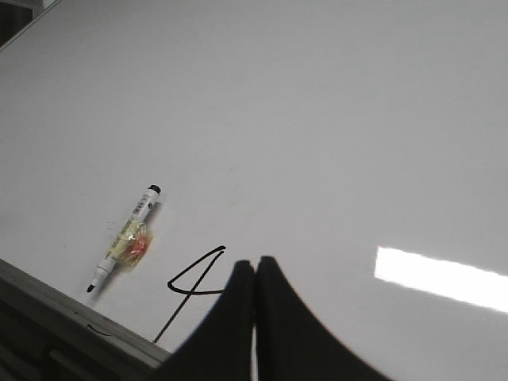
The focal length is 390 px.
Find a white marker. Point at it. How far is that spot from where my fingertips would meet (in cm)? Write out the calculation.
Where the fingertips would meet: at (259, 287), depth ~ 11.7 cm
White marker: at (117, 248), depth ~ 40.5 cm
Ahead = object depth - fingertip depth = 40.5 - 11.7 = 28.8 cm
Right of the fingertips ~ -14.6 cm
Down from the fingertips ~ 3.7 cm
Straight-line distance = sqrt(ahead**2 + right**2 + down**2) = sqrt(28.8**2 + (-14.6)**2 + 3.7**2) = 32.5 cm
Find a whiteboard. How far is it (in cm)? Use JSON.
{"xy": [313, 134], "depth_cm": 45.9}
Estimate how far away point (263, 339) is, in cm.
8.9
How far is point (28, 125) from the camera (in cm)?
64.4
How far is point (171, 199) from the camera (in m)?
0.46
